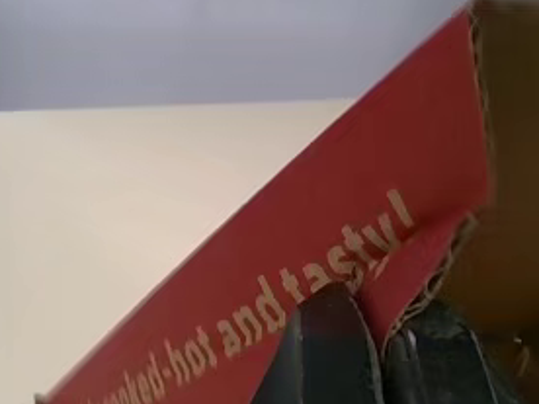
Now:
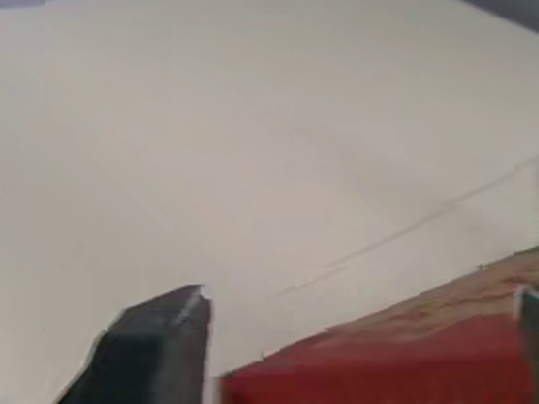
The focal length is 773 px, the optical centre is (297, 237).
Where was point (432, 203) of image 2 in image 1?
hidden
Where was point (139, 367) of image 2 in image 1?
on the gripper
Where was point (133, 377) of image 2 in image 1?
on the gripper
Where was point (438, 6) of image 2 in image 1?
hidden
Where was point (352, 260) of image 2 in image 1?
hidden
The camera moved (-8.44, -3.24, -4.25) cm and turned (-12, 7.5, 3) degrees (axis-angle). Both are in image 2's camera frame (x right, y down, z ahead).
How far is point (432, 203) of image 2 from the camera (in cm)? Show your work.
In image 1: hidden, so can't triangulate
Depth by eye ≈ 48.3 cm
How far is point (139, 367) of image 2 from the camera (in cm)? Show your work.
In image 1: it moves with the camera, so can't triangulate
Depth by eye ≈ 7.4 cm
